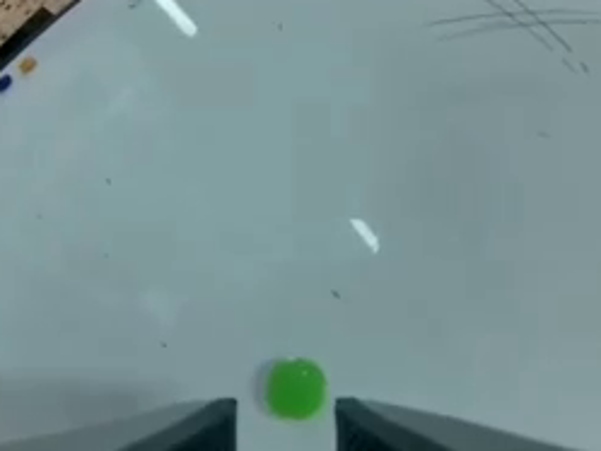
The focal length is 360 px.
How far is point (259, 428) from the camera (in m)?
0.169
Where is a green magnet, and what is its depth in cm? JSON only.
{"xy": [298, 387], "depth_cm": 17.2}
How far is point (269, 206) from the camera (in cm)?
22.9
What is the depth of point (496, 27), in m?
0.267
